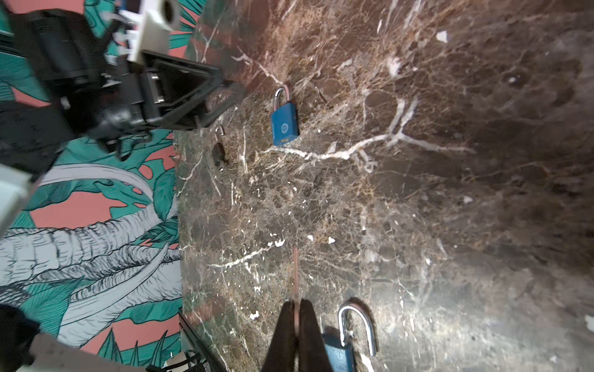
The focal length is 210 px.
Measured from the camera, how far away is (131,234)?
644 millimetres

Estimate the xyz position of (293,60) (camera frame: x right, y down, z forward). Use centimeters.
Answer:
(-0.2, -14.1, 23.7)

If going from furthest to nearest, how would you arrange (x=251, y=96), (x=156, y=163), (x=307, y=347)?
(x=156, y=163) → (x=251, y=96) → (x=307, y=347)

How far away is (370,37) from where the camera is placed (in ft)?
0.549

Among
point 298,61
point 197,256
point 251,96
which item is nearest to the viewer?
point 298,61

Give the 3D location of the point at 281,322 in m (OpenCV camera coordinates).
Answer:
(-0.005, 0.044, 0.076)

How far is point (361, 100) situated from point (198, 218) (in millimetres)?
470

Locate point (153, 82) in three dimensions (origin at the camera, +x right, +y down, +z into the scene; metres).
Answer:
(-0.145, -0.106, 0.213)

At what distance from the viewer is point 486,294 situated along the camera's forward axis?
0.392 feet

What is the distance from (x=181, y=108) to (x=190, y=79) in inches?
1.98

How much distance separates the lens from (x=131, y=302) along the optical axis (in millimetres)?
628

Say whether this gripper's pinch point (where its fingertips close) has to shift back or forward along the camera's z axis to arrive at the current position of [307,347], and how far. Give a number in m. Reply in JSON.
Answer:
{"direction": "back", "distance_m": 0.030}

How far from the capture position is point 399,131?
15.3cm

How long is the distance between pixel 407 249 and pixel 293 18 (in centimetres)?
25.1

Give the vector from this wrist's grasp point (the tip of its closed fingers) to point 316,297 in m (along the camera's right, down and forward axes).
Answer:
(0.024, 0.053, 0.127)

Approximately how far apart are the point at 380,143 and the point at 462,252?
8.7 cm

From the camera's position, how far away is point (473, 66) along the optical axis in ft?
0.397

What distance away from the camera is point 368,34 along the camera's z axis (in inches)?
6.63

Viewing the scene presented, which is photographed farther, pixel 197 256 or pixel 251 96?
pixel 197 256

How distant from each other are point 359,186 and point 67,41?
13.11 inches

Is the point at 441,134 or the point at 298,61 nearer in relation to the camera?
the point at 441,134

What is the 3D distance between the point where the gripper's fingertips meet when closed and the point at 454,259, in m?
0.108

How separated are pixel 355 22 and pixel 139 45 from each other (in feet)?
0.760

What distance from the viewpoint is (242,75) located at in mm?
327

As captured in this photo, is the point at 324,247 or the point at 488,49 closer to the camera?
the point at 488,49

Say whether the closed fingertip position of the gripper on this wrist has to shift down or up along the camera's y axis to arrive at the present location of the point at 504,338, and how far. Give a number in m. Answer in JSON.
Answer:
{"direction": "down", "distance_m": 0.024}

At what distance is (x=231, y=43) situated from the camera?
353 mm
